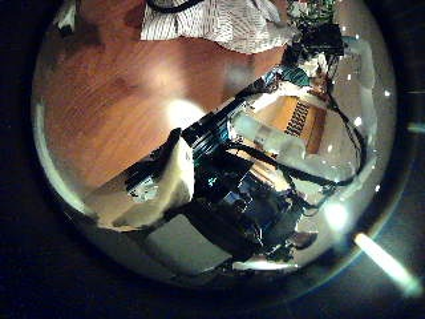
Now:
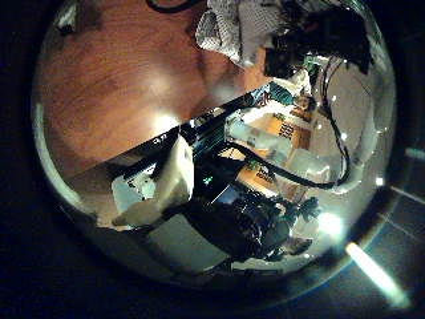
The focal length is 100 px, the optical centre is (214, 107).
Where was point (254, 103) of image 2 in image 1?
[264, 87]
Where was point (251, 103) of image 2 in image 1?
[261, 88]
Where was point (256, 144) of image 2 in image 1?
[265, 144]
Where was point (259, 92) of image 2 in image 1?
[270, 74]
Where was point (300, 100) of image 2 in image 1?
[317, 81]
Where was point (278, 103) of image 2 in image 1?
[292, 84]
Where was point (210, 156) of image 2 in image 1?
[214, 155]
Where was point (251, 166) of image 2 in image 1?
hidden
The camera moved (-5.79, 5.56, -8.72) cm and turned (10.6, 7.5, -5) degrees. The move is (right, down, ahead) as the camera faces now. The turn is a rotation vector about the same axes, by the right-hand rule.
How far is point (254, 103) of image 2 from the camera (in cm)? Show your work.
Same point in image 1: (264, 87)
Lens distortion: too large to triangulate
Depth by eye ~ 93.1 cm
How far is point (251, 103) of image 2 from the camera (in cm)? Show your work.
Same point in image 1: (261, 88)
Lens distortion: small
With the camera's turn undone = (261, 88) rotated by (-10.6, -7.5, 5) degrees = (246, 111)
Disparity in y = 111 - 103 = 8 px, too small to triangulate
Depth by eye ~ 93.3 cm
